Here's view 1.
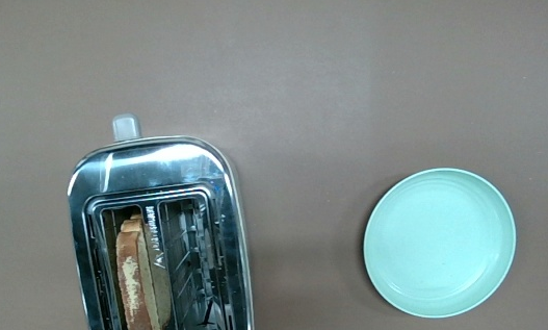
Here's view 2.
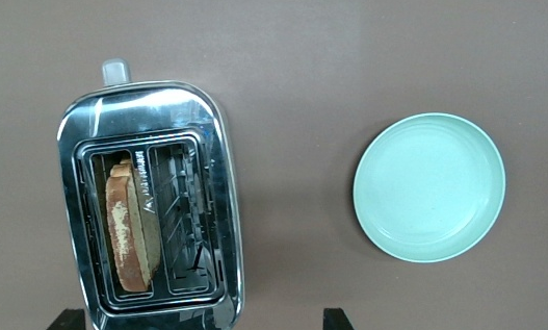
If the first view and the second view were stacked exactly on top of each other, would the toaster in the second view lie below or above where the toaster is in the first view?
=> Above
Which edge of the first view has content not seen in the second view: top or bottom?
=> Top
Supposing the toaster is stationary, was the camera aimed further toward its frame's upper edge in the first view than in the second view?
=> Yes
